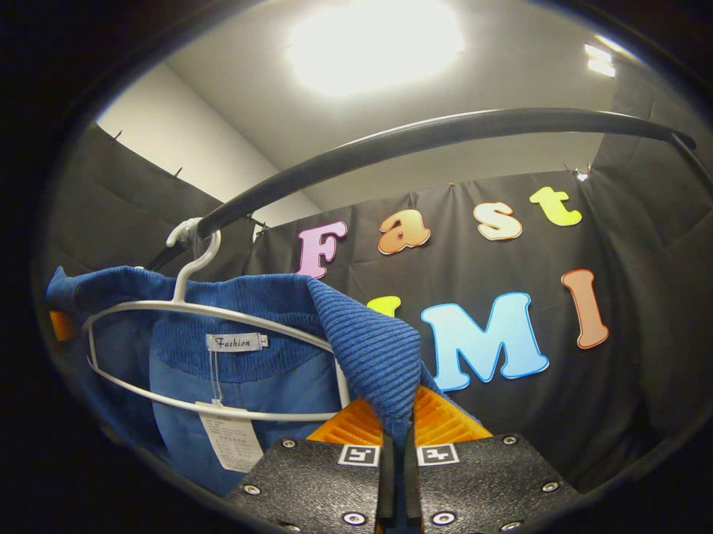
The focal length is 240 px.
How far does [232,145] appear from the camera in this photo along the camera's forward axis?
5.385 ft

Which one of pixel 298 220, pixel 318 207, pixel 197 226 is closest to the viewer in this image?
pixel 197 226

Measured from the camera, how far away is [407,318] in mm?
715

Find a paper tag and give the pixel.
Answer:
(230, 437)

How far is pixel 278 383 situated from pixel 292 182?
15.8cm

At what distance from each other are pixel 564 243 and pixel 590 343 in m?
0.413

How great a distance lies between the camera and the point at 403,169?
208.2 cm

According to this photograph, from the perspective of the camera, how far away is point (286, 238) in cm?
122.1

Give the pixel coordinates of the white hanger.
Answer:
(204, 311)

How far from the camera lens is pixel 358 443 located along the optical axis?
72 millimetres

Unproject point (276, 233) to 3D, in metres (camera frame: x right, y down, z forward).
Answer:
(-0.453, -0.208, 1.278)

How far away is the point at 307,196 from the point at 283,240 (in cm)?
141.4

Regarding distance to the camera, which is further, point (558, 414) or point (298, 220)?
point (298, 220)

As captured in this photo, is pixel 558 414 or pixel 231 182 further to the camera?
pixel 231 182

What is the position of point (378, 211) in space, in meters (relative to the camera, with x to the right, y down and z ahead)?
(0.098, -0.298, 1.100)

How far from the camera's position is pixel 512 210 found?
78.1 cm

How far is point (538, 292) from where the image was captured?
1.834 ft

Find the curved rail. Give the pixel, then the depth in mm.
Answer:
(440,138), 94 mm

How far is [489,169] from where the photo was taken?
193.3cm

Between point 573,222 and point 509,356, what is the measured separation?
640 mm
